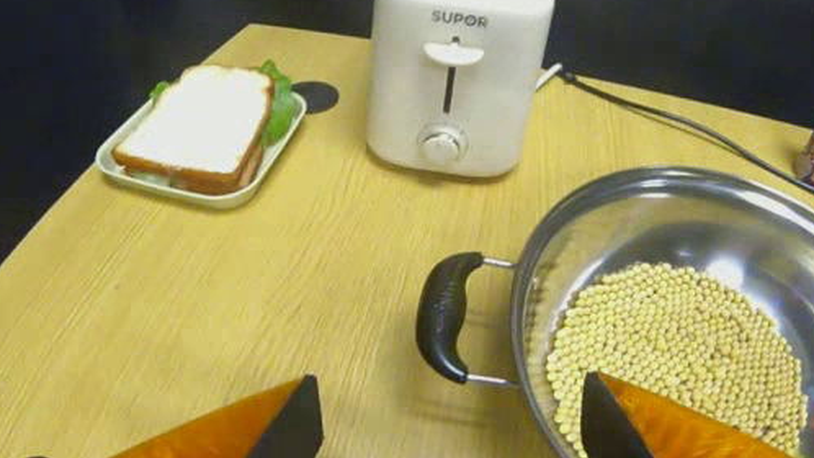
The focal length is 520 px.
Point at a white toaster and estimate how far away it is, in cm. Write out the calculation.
Pixel: (460, 30)
Opposite edges: (374, 41), (541, 62)
Apparent size = √((541 − 374)² + (62 − 41)²) = 168 px
True size ≈ 10.8 cm
Depth = focal length × true size ÷ apparent size = 520 × 10.8 ÷ 168 = 33.4 cm
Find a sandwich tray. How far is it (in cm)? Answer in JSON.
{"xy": [154, 185], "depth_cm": 31.0}
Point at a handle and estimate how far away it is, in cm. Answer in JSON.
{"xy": [438, 324], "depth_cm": 21.0}
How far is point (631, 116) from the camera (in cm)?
50.2
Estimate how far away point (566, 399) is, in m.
0.237
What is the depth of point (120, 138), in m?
0.327
